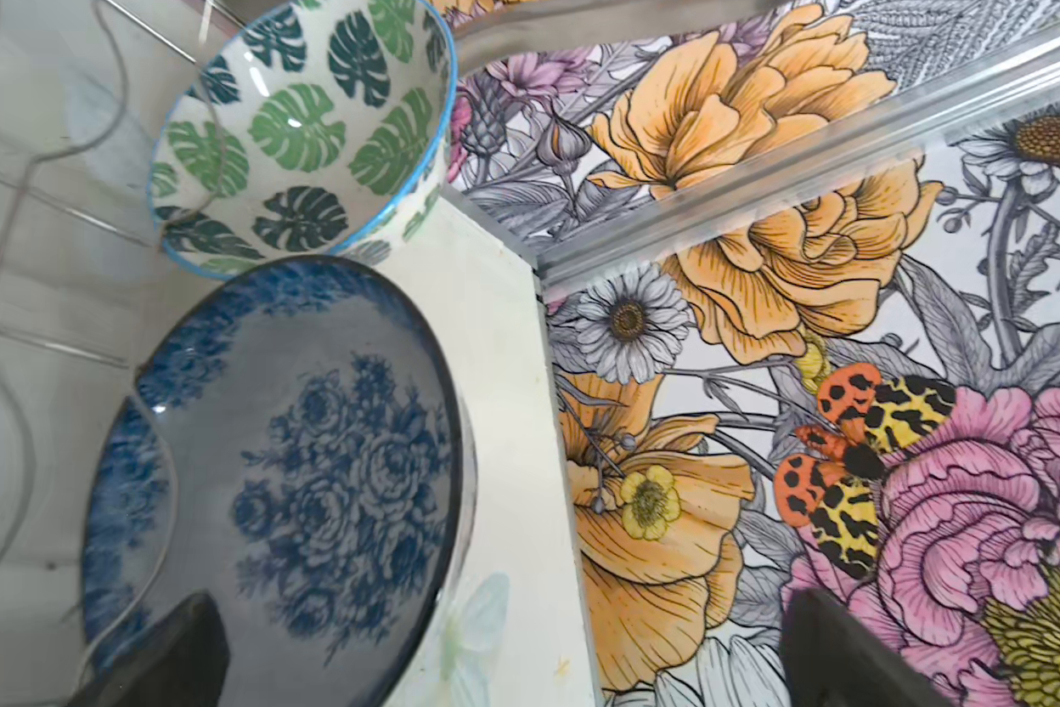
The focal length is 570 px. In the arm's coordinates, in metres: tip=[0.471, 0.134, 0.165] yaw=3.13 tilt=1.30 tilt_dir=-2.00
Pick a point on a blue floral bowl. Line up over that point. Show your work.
Blue floral bowl: at (296, 386)
Where the gripper would land: (54, 671)
Error right in the picture ≈ 0.017 m
Error up in the picture ≈ 0.075 m
Picture right, in the arm's axes = (cos(yaw), sin(yaw)) = (cos(3.13), sin(3.13)) = (-1.000, 0.012)
Picture up, in the arm's axes = (-sin(yaw), cos(yaw)) = (-0.012, -1.000)
Move = error right × picture right + error up × picture up = 0.017 × (-1.000, 0.012) + 0.075 × (-0.012, -1.000) = (-0.018, -0.075) m
Goal = tip + move = (0.471, 0.134) + (-0.018, -0.075) = (0.453, 0.059) m
Length of the move = √((-0.018)² + (-0.075)²) = 0.077 m
Lined up before the move (within 0.02 m)? 0.077 ≥ 0.02, so no
